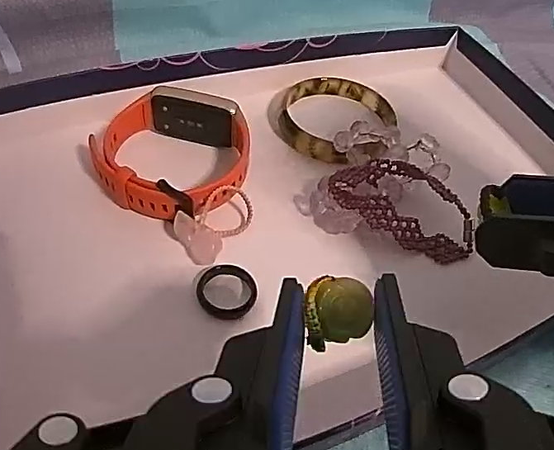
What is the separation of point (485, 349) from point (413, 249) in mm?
53

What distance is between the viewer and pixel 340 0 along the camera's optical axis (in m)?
0.343

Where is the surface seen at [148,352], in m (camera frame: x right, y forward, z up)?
(-0.045, 0.170, -0.045)

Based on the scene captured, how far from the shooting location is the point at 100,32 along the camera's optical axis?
29.7cm

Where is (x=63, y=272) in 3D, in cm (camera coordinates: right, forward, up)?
(-8.3, 18.5, -2.0)

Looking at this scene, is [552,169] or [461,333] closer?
[461,333]

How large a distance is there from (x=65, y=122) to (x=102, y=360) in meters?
0.123

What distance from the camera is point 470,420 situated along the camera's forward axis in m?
0.073

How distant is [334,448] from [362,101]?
0.186 metres

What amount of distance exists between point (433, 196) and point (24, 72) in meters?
0.262

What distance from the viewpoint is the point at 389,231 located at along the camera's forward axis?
208 millimetres

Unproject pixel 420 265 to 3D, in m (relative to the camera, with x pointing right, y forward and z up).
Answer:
(0.059, 0.205, -0.018)

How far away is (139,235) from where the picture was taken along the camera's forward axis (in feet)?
0.657

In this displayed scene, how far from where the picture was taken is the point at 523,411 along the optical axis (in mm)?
71

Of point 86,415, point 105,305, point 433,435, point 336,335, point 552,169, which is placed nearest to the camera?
point 433,435

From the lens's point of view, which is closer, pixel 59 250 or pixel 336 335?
pixel 336 335

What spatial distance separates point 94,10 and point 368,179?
0.205 meters

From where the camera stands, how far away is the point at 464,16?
392mm

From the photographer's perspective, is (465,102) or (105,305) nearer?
(105,305)

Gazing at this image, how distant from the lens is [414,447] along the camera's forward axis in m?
0.072

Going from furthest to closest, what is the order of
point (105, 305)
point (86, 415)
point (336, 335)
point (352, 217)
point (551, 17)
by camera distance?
point (551, 17)
point (352, 217)
point (105, 305)
point (86, 415)
point (336, 335)

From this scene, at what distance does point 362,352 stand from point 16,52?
0.274m

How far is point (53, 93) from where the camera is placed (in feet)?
0.726
